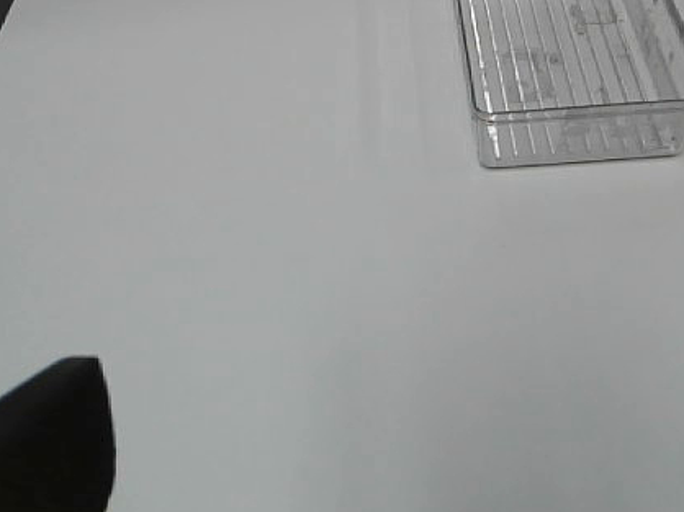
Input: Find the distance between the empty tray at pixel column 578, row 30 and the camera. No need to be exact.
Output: 54 centimeters
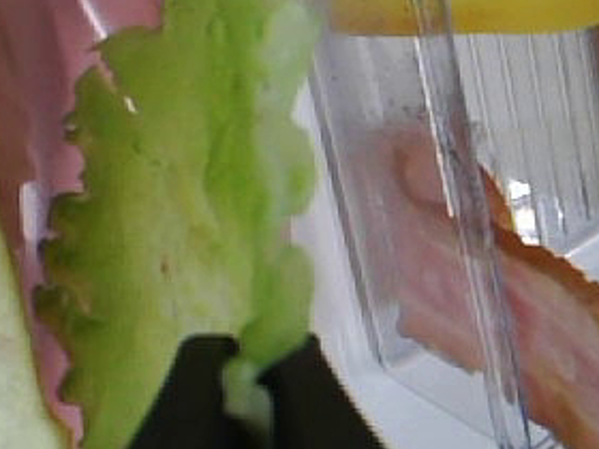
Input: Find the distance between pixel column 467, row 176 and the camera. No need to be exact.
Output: 21 centimeters
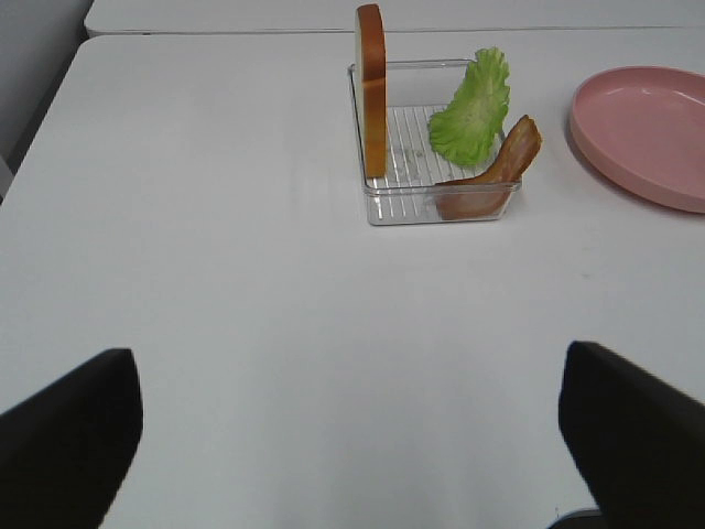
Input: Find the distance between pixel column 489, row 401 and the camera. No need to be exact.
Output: 38 centimeters
